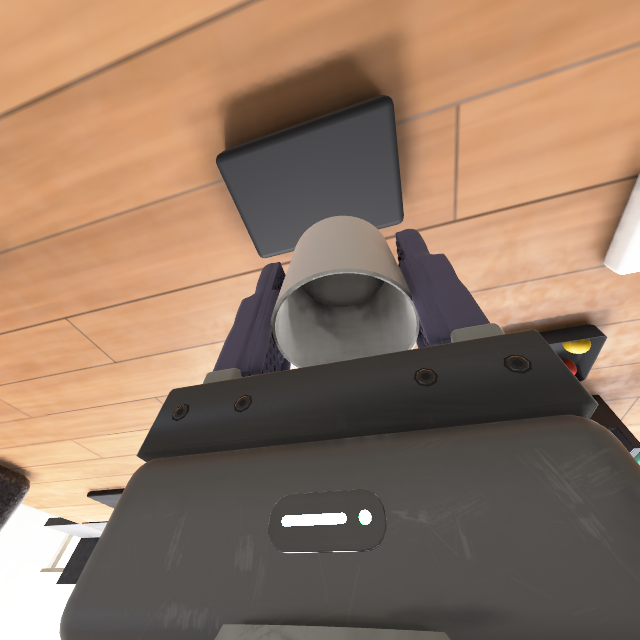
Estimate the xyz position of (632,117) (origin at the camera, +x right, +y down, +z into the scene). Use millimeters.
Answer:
(312, -202, 278)

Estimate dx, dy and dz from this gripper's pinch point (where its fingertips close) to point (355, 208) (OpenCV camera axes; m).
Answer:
(0.027, -0.095, 0.153)

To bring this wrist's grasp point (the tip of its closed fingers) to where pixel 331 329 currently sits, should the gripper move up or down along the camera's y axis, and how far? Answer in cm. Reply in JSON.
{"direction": "down", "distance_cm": 3.2}

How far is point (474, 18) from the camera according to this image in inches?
9.34

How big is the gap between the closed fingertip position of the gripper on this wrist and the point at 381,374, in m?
0.096

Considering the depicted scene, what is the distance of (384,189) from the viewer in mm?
290

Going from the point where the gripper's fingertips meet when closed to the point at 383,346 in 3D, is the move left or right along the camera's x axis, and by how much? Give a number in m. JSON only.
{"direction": "right", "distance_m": 0.019}

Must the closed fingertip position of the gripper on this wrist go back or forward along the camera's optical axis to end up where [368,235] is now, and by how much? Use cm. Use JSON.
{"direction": "back", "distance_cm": 2.8}

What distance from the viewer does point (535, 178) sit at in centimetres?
31.6

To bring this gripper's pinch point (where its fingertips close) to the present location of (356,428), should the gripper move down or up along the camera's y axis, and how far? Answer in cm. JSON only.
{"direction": "down", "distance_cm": 4.9}

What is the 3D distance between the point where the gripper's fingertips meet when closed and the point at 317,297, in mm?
23

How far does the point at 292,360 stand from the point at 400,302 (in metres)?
0.057

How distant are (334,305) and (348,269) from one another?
74 millimetres

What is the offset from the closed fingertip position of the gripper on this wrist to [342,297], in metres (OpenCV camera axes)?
(0.002, 0.014, 0.012)

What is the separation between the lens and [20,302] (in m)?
0.456

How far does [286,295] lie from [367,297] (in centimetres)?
7.4

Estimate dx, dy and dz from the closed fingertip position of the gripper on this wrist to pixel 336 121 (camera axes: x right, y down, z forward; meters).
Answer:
(0.004, -0.155, 0.104)

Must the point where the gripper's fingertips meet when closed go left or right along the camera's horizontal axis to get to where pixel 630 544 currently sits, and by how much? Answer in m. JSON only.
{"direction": "right", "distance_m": 0.026}

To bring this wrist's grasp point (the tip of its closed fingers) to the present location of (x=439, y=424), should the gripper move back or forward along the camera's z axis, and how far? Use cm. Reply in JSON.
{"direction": "back", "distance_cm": 9.9}

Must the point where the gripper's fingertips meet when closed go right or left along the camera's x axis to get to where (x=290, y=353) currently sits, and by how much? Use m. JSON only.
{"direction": "left", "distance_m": 0.025}
